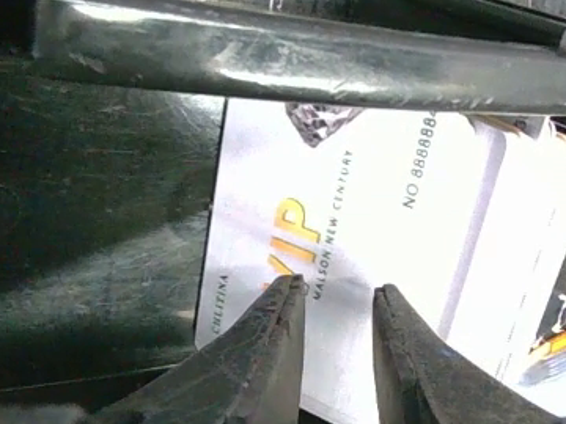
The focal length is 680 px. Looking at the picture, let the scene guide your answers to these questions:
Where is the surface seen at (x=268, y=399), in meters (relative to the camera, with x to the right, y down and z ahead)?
(-0.002, 0.026, 0.096)

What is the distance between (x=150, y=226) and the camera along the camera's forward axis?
0.558ft

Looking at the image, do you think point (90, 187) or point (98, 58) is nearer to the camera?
point (98, 58)

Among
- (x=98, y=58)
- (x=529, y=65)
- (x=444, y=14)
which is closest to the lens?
(x=98, y=58)

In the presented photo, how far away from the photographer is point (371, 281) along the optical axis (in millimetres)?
152

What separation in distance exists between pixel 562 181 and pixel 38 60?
0.11 metres

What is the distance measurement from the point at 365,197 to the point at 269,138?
0.03 m

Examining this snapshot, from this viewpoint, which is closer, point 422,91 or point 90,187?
point 422,91

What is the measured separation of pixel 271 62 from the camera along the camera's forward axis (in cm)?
8.7

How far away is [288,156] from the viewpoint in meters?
0.15

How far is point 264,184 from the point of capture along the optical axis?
0.16 m

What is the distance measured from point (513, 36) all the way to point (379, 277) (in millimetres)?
59

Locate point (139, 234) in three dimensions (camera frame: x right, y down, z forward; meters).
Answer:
(-0.034, 0.006, 0.170)

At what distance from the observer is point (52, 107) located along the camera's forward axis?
0.487 ft

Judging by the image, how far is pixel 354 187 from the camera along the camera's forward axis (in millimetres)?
149

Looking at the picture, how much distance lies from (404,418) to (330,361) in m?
0.07

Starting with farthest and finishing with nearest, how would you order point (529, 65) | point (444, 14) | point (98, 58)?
point (444, 14), point (529, 65), point (98, 58)

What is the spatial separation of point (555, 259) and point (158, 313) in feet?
0.33

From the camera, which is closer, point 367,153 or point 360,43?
point 360,43

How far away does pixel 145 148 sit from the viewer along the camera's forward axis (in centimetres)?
16.1

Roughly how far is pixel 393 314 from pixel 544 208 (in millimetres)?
49

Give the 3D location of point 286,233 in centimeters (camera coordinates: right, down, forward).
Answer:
(0.1, 0.5, 15.8)

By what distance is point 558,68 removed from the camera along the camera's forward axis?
4.10 inches
